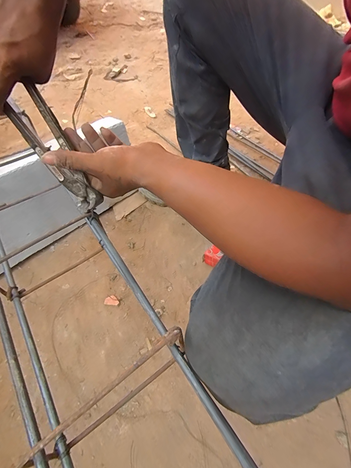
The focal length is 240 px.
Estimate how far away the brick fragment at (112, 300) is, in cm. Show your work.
Edge pixels: (103, 302), (119, 302)
Actual size ≈ 3.3 cm
Size in pixels = 119 - 103 = 16 px
Distance = focal length * actual size / size in pixels = 240 * 3.3 / 16 = 49.5 cm
